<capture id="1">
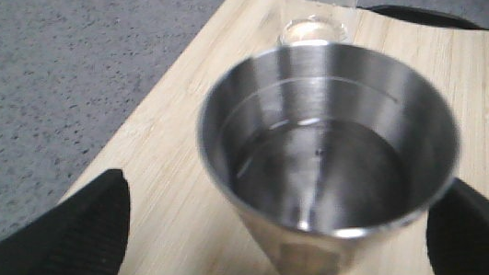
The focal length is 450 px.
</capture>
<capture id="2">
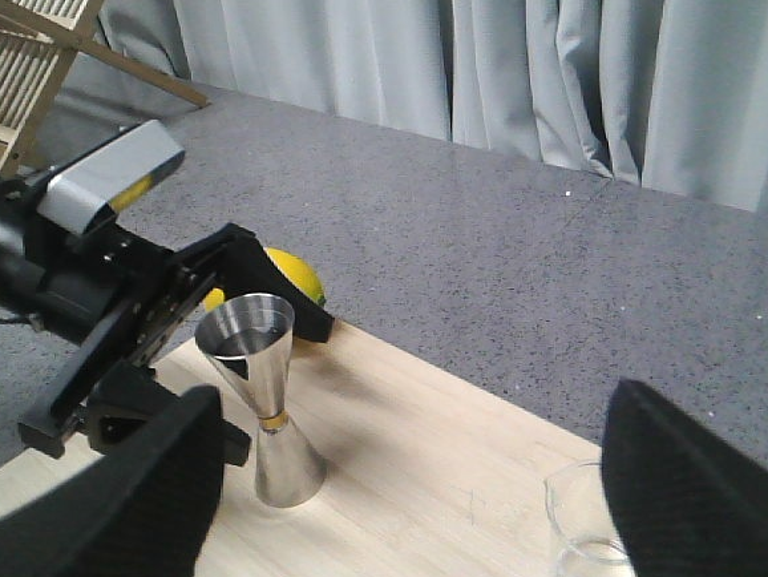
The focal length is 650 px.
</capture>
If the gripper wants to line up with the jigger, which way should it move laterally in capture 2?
left
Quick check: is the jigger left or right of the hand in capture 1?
right
